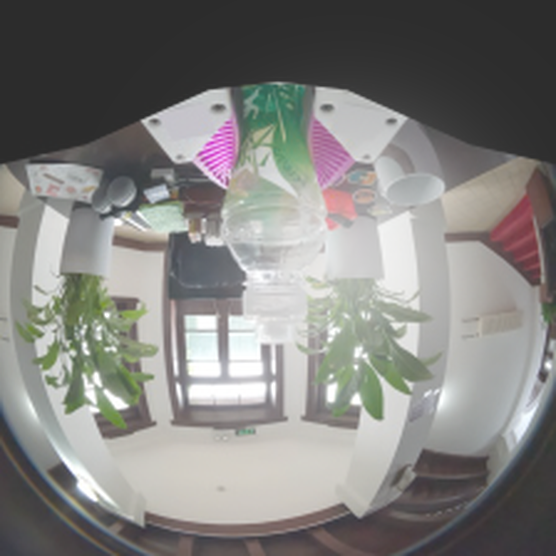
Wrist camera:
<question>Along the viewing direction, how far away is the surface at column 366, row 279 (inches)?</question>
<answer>20.1</answer>
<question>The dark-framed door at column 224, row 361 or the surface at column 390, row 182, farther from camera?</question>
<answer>dark-framed door at column 224, row 361</answer>
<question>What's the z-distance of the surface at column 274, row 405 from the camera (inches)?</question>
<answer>130.2</answer>
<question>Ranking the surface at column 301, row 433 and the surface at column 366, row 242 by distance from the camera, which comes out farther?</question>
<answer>surface at column 301, row 433</answer>
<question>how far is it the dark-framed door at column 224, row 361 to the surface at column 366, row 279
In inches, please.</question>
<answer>131.4</answer>
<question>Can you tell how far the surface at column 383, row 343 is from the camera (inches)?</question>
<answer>16.6</answer>
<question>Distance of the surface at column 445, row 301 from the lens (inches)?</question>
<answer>41.2</answer>
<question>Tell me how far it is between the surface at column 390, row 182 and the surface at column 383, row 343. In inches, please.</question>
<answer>14.0</answer>
